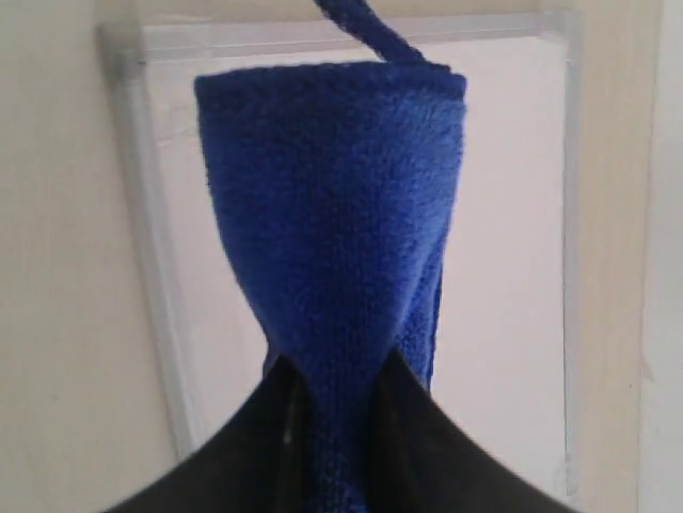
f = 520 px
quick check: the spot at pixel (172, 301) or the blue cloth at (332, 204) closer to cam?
blue cloth at (332, 204)
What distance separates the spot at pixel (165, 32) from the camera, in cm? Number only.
22.0
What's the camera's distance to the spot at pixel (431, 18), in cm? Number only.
29.2
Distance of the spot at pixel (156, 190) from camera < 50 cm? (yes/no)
Yes
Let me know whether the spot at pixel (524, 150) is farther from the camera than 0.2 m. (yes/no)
Yes
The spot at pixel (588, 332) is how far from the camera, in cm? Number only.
42.8
